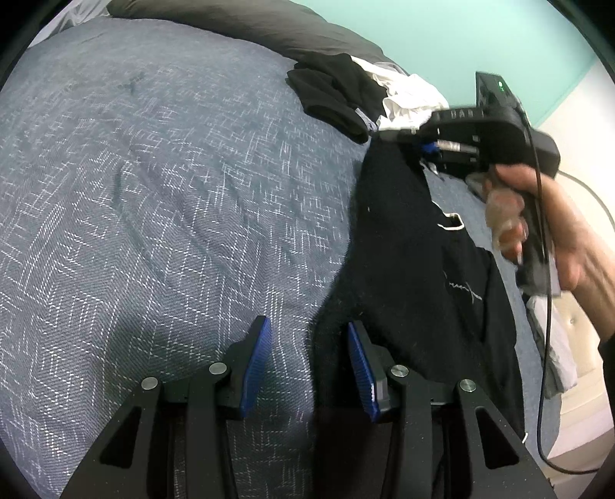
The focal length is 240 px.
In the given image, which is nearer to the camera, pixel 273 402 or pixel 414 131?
pixel 273 402

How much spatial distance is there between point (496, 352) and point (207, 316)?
342 millimetres

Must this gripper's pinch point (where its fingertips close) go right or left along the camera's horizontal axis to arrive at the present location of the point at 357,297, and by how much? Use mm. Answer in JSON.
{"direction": "right", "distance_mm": 30}

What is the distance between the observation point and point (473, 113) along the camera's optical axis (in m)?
0.12

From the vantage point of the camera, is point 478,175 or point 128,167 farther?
point 478,175

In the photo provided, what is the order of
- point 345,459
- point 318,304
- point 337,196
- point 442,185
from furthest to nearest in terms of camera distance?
1. point 442,185
2. point 337,196
3. point 318,304
4. point 345,459

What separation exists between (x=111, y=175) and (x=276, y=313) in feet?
0.40

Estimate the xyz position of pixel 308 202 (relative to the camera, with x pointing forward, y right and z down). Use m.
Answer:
(0.172, 0.002, -0.044)

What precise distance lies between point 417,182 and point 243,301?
197 mm

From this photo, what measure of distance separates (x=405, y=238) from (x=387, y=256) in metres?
0.03

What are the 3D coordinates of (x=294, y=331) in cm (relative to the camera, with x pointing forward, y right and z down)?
(11.6, -0.6, 3.4)

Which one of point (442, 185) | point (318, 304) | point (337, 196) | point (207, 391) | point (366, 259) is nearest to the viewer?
point (207, 391)

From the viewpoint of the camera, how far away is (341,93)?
0.36 meters

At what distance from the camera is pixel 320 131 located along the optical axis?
253mm

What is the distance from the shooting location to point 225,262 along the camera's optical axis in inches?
4.41

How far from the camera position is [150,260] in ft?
0.29

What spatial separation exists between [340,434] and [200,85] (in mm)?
314

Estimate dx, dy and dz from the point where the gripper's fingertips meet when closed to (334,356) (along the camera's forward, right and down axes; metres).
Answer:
(-0.017, 0.014, 0.013)

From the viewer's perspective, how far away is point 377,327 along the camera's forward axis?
130 millimetres

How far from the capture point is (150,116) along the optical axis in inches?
4.95

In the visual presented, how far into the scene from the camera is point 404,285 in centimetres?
15.8

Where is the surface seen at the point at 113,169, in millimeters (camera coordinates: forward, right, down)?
(94, -110, -53)

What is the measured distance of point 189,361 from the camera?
8.1 cm

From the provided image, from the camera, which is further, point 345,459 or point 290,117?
point 290,117

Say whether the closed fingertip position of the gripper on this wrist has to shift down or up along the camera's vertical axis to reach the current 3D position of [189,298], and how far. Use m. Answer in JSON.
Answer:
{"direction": "up", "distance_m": 0.019}

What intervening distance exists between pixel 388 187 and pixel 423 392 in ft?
0.58

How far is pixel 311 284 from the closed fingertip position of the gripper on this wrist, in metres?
0.02
